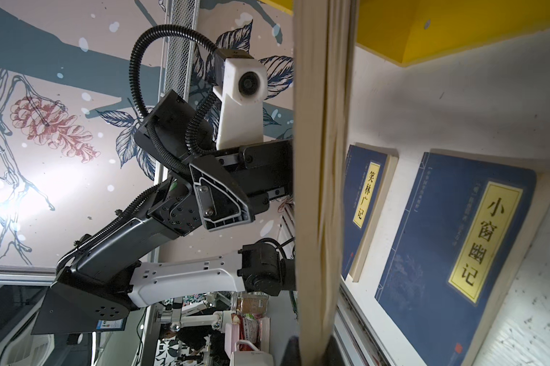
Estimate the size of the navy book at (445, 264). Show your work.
Actual size ≈ 18.3 cm
Edges: (408, 341), (494, 163)
Size in pixels = √((494 − 408)² + (341 − 163)²) = 198 px
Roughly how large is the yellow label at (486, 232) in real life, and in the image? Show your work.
Actual size ≈ 9.0 cm
Edges: (462, 292), (506, 185)
Size in pixels = √((506 − 462)² + (292 − 185)²) = 116 px
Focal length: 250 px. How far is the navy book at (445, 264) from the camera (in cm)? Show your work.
Distance from the camera = focal length × actual size ÷ size in pixels = 250 × 18.3 ÷ 198 = 23.1 cm
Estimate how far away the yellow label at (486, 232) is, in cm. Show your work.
Distance from the camera = focal length × actual size ÷ size in pixels = 250 × 9.0 ÷ 116 = 19.4 cm
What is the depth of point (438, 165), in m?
0.26
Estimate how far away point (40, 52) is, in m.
0.53
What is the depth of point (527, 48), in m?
0.20
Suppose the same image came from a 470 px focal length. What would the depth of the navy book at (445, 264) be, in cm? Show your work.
Distance from the camera = focal length × actual size ÷ size in pixels = 470 × 18.3 ÷ 198 = 43.4 cm
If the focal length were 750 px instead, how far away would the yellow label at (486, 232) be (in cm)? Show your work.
Distance from the camera = focal length × actual size ÷ size in pixels = 750 × 9.0 ÷ 116 = 58.2 cm
